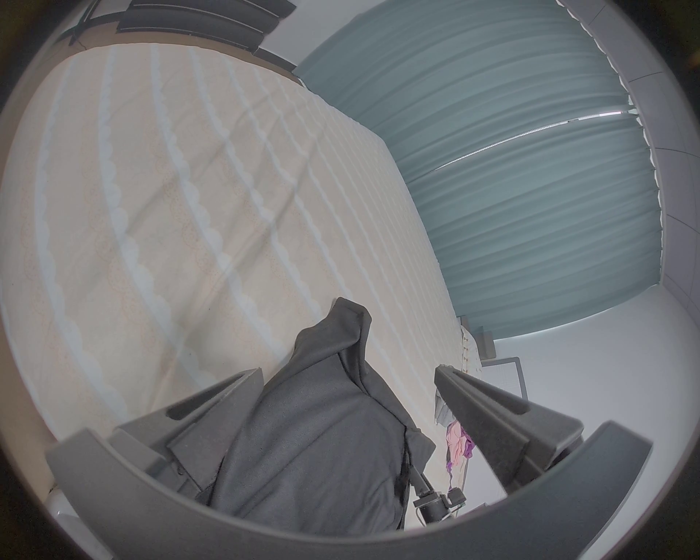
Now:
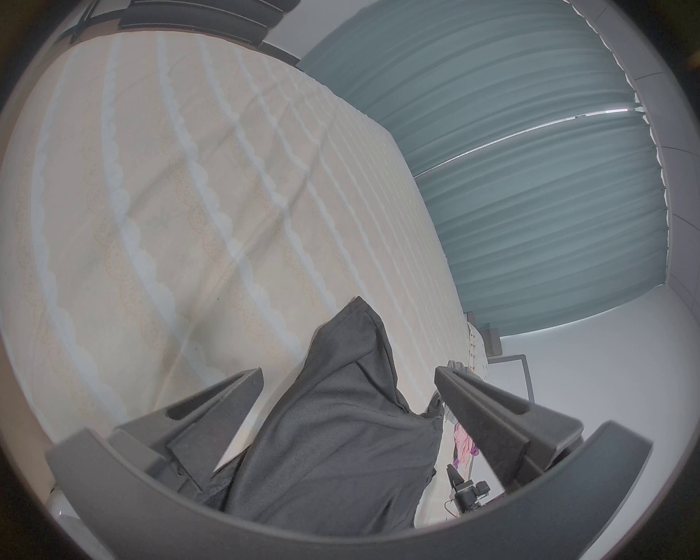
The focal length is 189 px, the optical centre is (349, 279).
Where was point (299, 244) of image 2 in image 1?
[286, 255]
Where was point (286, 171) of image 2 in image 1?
[274, 185]
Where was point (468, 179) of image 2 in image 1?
[460, 185]
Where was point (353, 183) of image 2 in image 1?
[341, 193]
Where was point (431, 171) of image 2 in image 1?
[425, 176]
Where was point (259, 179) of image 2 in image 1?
[248, 195]
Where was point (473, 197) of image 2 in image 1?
[465, 202]
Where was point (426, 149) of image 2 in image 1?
[418, 155]
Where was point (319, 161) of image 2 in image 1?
[307, 174]
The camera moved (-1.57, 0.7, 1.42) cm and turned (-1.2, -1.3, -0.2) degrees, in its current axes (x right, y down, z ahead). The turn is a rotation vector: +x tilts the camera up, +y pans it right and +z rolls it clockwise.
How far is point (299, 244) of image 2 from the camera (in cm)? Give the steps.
Match in image 1: (286, 255)
Lens distortion: small
Corrected for the turn = (286, 255) rotated by (1.2, 1.3, 0.2) degrees = (291, 251)
Disparity in x = 291 − 299 = -8 px, too small to triangulate
Estimated depth ≈ 21.9 cm
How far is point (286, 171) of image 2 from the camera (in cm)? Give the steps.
Match in image 1: (274, 185)
Lens distortion: too large to triangulate
Estimated depth ≈ 22.4 cm
